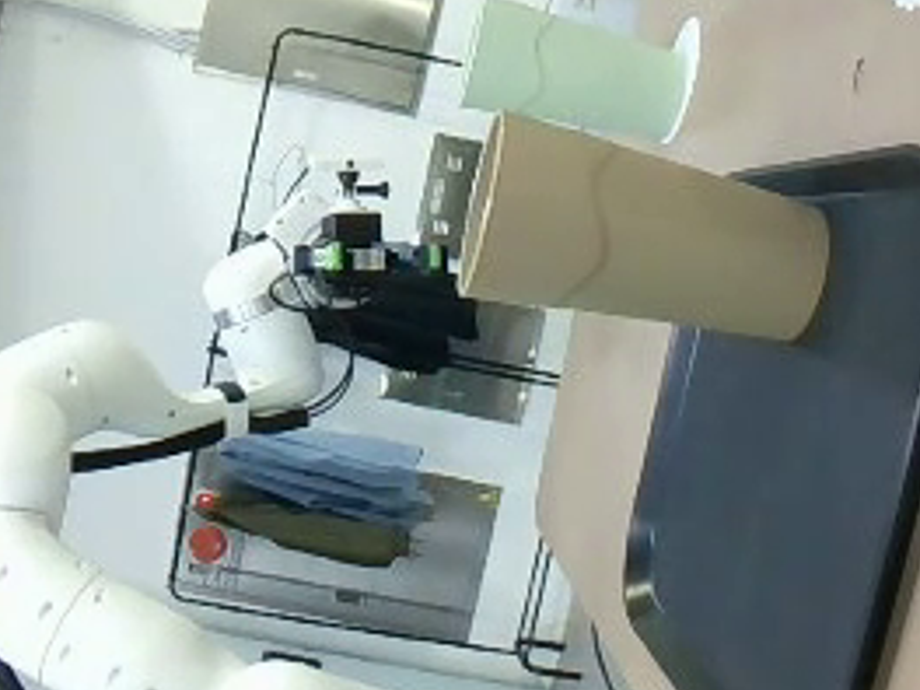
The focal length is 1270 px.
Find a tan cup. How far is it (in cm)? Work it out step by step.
Pixel: (589, 222)
Edges: (470, 203), (826, 254)
Apparent size = √((826 − 470)² + (254 − 203)²) = 360 px
Actual size ≈ 16.2 cm
Depth = focal length × actual size ÷ apparent size = 1270 × 16.2 ÷ 360 = 57.1 cm
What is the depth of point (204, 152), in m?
4.20
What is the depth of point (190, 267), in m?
4.22
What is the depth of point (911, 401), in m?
0.44
